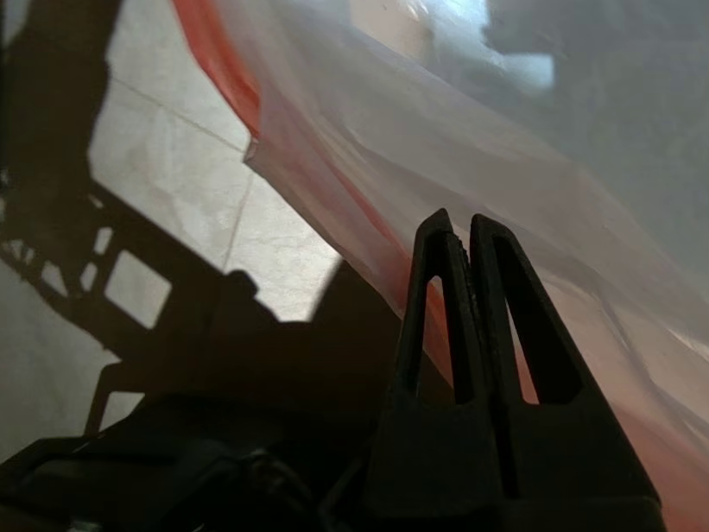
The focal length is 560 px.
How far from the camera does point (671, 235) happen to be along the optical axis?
0.287 m

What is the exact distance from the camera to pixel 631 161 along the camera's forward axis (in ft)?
0.897

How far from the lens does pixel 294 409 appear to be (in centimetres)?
50.5

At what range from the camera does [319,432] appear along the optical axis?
467 millimetres

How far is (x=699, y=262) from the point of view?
11.24 inches

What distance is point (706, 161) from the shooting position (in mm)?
266

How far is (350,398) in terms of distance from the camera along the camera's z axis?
479 millimetres

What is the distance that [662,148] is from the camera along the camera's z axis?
0.269 meters

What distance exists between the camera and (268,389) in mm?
515
